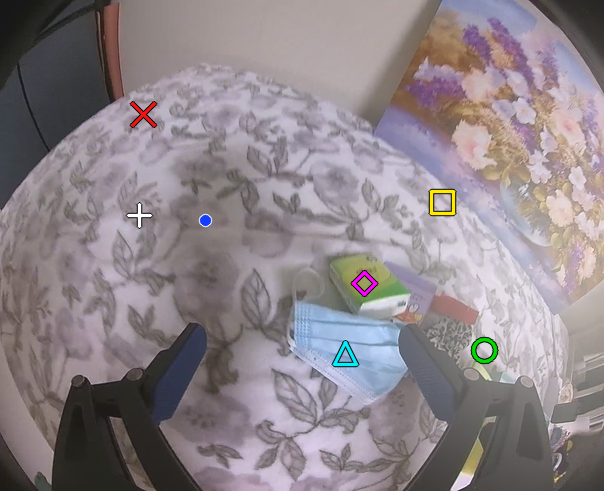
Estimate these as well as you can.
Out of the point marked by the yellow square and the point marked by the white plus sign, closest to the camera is the point marked by the white plus sign.
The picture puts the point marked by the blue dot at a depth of 215 millimeters.
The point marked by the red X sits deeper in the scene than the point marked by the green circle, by 66 millimeters.
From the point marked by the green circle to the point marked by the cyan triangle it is 222 millimeters.
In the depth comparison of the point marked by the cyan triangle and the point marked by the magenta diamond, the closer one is the point marked by the cyan triangle.
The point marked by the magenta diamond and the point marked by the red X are 443 millimeters apart.
